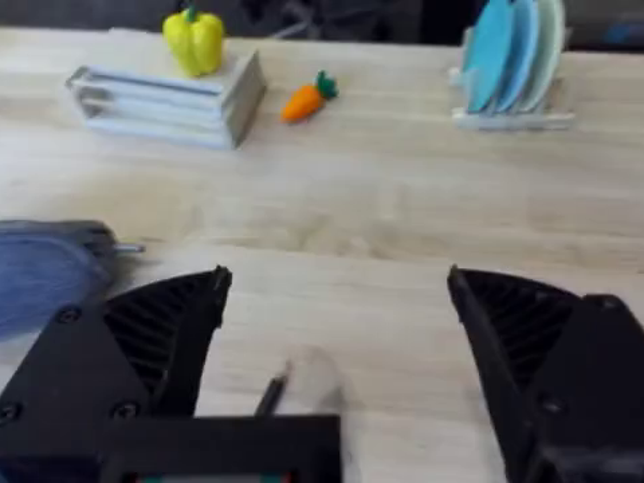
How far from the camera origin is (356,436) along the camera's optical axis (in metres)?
0.384

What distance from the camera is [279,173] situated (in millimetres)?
516

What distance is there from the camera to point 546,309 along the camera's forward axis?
0.142 meters

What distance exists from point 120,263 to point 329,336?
212mm

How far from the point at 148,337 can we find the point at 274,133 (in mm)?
432

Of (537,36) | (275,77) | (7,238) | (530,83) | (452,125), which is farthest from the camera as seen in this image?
(275,77)

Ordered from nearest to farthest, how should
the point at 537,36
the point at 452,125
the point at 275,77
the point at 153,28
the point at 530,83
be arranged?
the point at 537,36 < the point at 530,83 < the point at 452,125 < the point at 275,77 < the point at 153,28

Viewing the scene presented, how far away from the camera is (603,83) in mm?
579

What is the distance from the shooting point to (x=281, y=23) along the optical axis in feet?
5.540

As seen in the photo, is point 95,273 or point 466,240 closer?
point 95,273

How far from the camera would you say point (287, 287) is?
0.450 m

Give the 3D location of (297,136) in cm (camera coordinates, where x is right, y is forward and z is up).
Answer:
(-2.7, 54.3, 11.7)

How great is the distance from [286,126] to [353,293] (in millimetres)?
218

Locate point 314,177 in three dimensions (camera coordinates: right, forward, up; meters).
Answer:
(-0.008, 0.511, 0.067)

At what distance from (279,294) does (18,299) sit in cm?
21.7

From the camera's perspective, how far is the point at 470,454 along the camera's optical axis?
0.375 meters

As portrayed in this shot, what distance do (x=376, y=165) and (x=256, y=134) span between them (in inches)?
5.44

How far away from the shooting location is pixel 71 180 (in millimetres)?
524

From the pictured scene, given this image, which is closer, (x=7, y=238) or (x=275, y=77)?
(x=7, y=238)

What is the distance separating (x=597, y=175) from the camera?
50.5cm

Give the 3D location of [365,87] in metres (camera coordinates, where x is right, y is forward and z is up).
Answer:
(0.052, 0.578, 0.182)

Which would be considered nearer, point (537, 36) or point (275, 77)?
point (537, 36)

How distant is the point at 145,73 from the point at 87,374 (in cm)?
47.0
